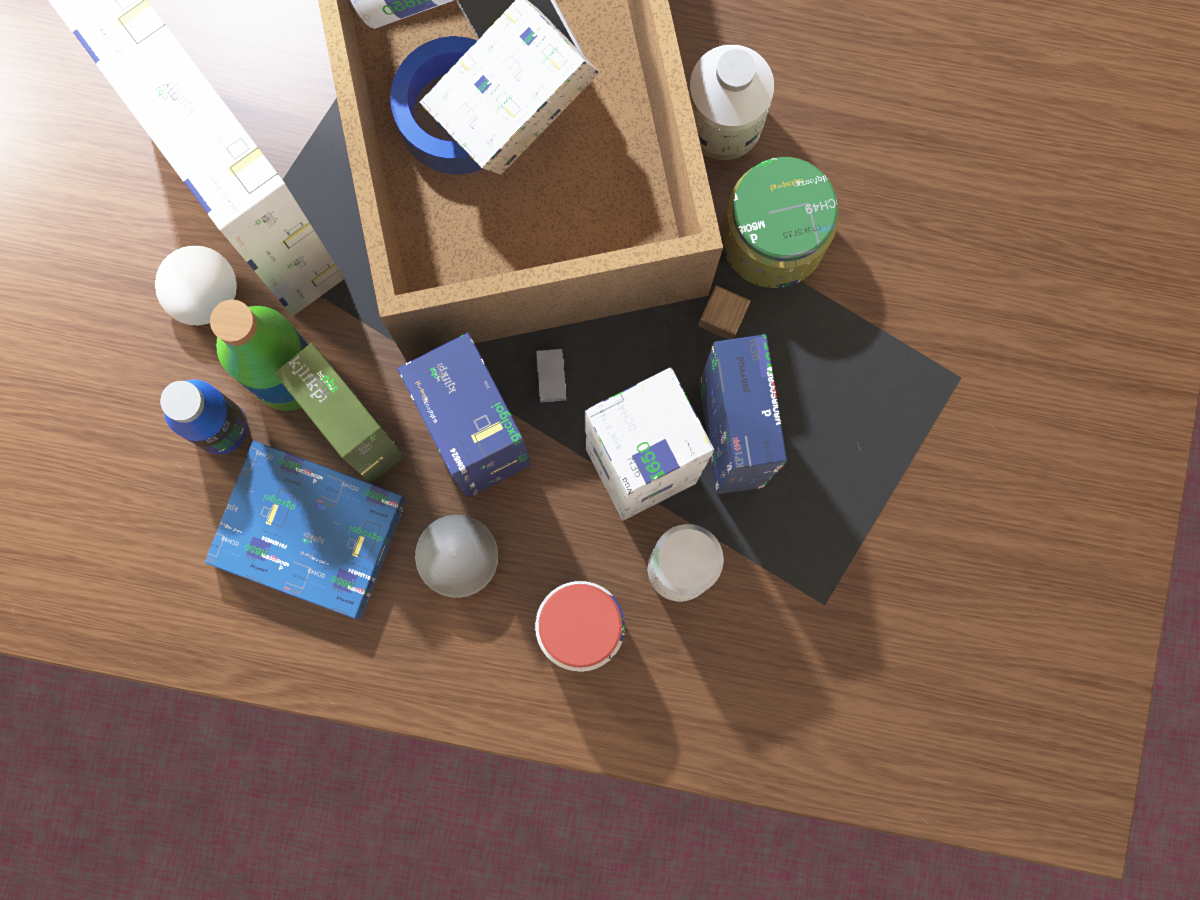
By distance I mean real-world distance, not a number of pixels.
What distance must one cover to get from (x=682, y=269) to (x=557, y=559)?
267mm

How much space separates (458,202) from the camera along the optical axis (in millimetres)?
1489

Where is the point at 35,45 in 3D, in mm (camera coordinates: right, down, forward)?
(-482, -346, 1508)

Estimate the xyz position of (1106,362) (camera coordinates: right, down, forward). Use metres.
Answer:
(0.424, -0.073, 1.478)

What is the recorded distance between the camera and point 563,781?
89.90 inches

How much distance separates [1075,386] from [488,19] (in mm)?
571

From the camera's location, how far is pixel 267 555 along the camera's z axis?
141.5cm

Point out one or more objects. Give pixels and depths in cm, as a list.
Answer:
- box [742, 414]: 128.2 cm

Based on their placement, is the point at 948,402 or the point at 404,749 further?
the point at 404,749

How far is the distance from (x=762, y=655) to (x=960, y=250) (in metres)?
0.380

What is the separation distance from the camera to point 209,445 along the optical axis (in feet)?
4.627

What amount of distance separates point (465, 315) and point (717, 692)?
1.217 feet

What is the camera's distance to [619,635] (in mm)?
1333

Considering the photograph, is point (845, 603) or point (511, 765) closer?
point (845, 603)

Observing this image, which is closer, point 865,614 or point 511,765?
point 865,614

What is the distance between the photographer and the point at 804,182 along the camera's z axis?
139.3cm

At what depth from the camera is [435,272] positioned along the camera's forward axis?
148.1 centimetres

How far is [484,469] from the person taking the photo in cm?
134.8
